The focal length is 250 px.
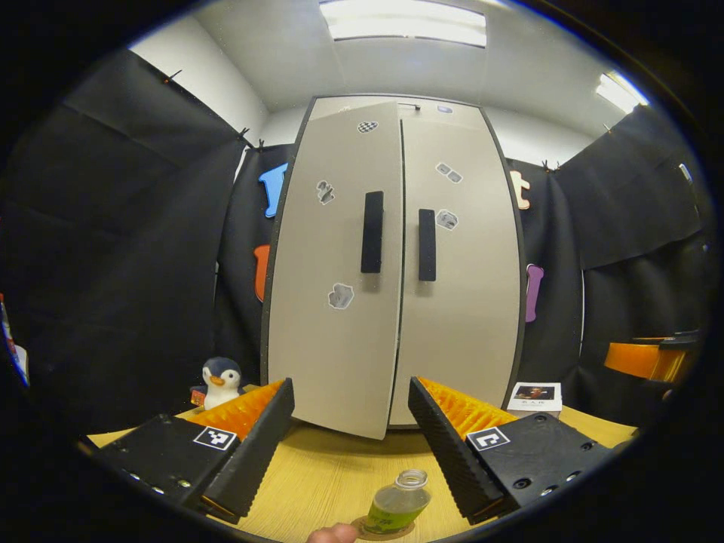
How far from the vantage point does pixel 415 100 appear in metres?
0.512

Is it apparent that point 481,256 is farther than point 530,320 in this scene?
No

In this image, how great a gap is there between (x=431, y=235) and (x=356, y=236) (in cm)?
12.0

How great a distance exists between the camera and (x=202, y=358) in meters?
0.822

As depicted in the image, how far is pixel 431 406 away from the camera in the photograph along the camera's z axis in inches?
4.08

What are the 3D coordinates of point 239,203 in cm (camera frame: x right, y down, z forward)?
(-59.4, -38.1, 102.5)

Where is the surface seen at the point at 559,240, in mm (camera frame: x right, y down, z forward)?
(934, -168, 850)

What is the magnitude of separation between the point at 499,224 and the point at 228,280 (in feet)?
3.482

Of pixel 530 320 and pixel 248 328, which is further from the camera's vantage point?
pixel 248 328

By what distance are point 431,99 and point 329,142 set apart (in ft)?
1.247

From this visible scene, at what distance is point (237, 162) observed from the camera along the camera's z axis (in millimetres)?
1002

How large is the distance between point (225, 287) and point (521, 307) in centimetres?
110.5

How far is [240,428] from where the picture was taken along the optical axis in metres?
0.075

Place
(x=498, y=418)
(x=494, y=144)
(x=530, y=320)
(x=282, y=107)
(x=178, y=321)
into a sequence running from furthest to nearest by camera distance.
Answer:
(x=282, y=107) > (x=530, y=320) > (x=178, y=321) > (x=494, y=144) > (x=498, y=418)

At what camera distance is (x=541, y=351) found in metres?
0.761

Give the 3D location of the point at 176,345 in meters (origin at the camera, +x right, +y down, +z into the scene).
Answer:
(-0.721, 0.323, 0.691)

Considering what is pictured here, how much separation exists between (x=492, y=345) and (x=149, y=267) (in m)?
1.014

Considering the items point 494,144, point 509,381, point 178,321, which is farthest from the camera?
point 178,321

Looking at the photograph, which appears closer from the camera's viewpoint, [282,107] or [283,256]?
[283,256]

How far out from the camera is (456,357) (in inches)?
14.57

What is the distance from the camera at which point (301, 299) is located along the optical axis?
0.393 metres

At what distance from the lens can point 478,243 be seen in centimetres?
40.0

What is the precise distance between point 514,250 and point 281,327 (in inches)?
18.33
